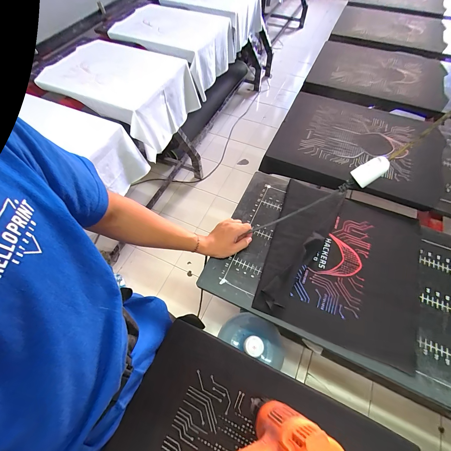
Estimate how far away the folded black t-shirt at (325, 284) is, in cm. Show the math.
Endpoints: (266, 253), (419, 306)
True span ≈ 39.4 cm
Span in pixels = √((419 − 266)² + (306 − 253)²) = 162 px
Focal length ≈ 230 px
Distance = focal length × true span / span in pixels = 230 × 39.4 / 162 = 55.9 cm
